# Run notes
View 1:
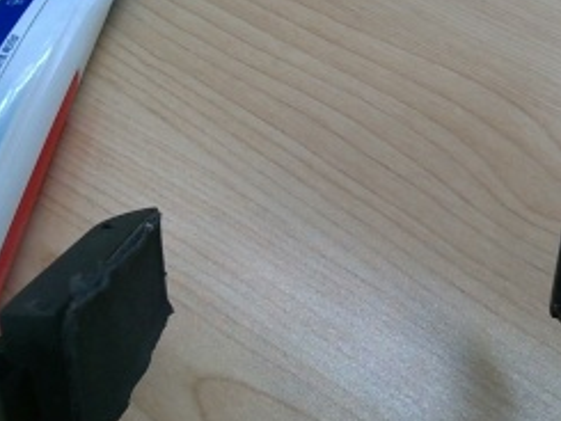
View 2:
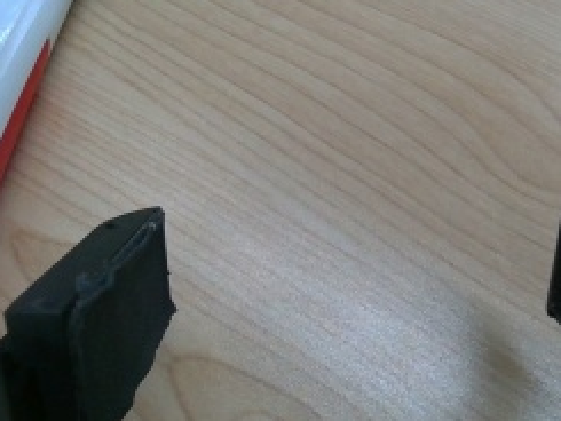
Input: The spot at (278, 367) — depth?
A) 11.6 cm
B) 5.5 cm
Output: A)
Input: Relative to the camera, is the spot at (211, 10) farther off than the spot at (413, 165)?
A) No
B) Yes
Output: B)
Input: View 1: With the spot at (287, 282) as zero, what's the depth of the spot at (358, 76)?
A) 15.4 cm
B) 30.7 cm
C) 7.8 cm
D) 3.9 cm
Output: D)
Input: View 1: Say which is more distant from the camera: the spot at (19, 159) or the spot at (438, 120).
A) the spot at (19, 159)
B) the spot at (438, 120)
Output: B)
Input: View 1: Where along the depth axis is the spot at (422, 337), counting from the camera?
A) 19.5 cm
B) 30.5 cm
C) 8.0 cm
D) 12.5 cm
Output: D)
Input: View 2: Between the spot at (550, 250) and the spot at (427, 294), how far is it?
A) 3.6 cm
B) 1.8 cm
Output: A)
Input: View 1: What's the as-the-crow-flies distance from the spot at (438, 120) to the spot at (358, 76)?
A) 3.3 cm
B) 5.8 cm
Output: A)
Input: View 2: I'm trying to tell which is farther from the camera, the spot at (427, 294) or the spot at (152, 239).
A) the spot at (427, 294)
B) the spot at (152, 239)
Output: A)
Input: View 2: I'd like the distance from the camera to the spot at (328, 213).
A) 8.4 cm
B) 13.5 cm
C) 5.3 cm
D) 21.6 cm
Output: B)
